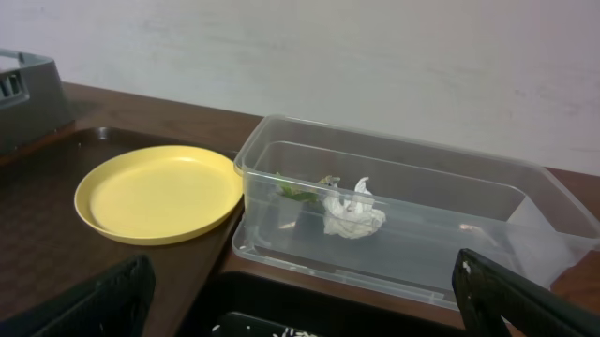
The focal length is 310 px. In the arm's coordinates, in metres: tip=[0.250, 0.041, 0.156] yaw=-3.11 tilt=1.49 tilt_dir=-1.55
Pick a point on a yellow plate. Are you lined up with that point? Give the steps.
Yellow plate: pixel (161, 193)
Where the gripper would land if lowered straight down: below the image
Error right in the image ~ -0.155 m
Error up in the image ~ 0.242 m
Image right, in the arm's axes = (cos(yaw), sin(yaw)) = (cos(-3.11), sin(-3.11)) = (-1.000, -0.032)
Image up, in the arm's axes = (-sin(yaw), cos(yaw)) = (0.032, -1.000)
Move = error right * image right + error up * image up = -0.155 * (-1.000, -0.032) + 0.242 * (0.032, -1.000) = (0.163, -0.237) m
Goal = tip + move = (0.250, 0.041) + (0.163, -0.237) = (0.413, -0.196) m
Distance to move = sqrt(0.163**2 + (-0.237)**2) = 0.288 m
Lined up (within 0.02 m)? 0.288 >= 0.02, so no
